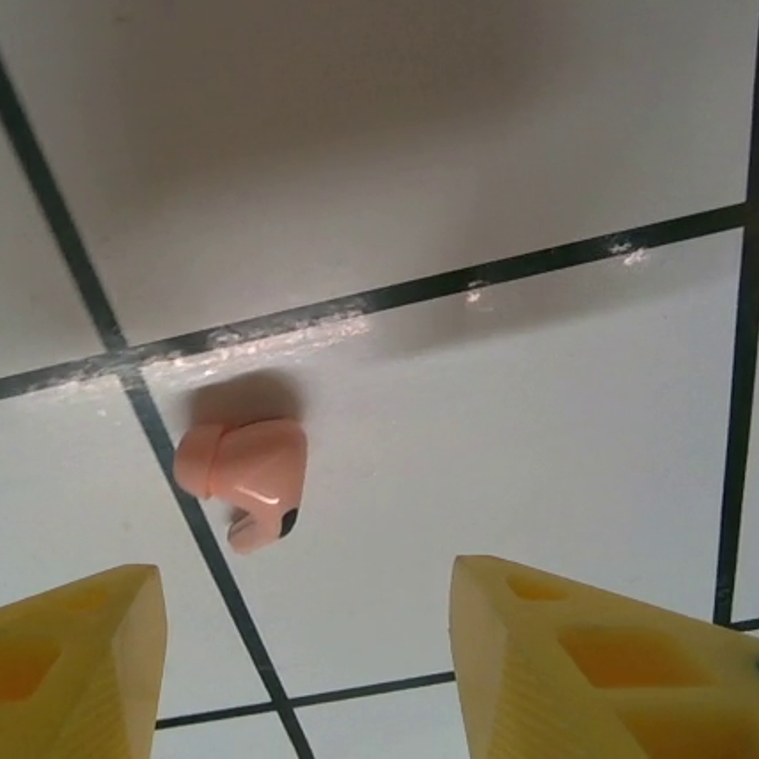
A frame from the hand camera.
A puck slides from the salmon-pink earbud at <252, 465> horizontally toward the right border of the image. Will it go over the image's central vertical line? yes
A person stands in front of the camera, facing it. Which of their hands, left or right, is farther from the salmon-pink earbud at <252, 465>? left
